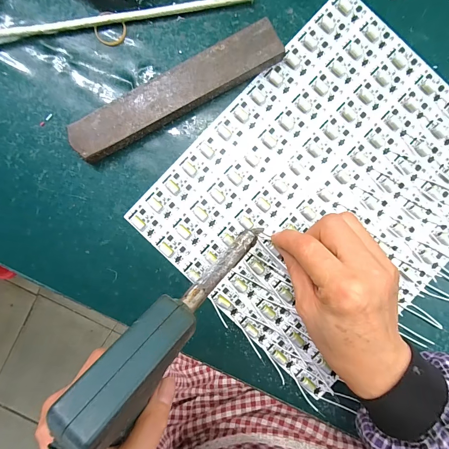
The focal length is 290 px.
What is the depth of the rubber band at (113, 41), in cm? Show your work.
Opposite edges: (93, 27), (124, 41)
Real span: about 3.0 cm
Span in pixels = sqrt((124 - 93)^2 + (41 - 27)^2) = 34 px
Depth = focal length * real span / span in pixels = 290 * 3.0 / 34 = 25.6 cm
